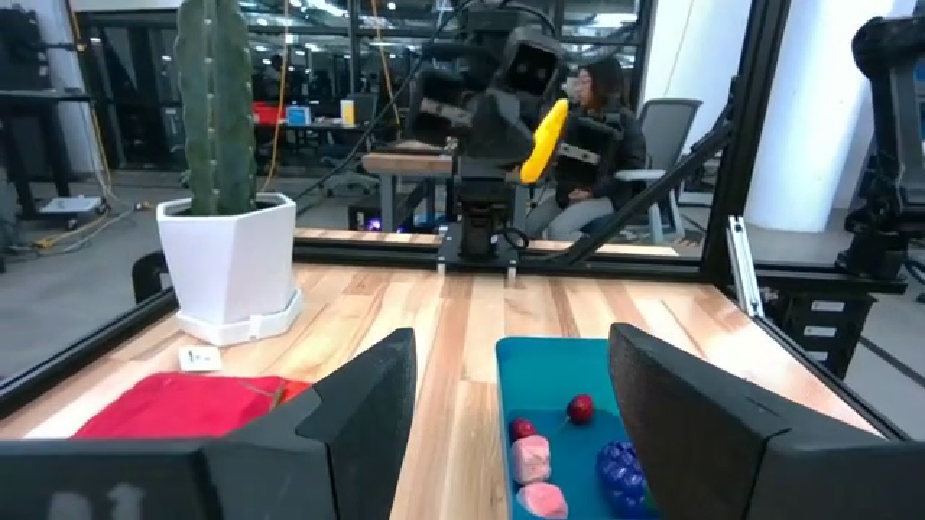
If x were measured rightward from the left edge, which of the red cloth at (178, 405) and the image centre would have the higher x, the centre or the object? -> the centre
The white pot at (226, 252) would fall on which page of a book spread, right or left, if the image is printed as-is? -> left
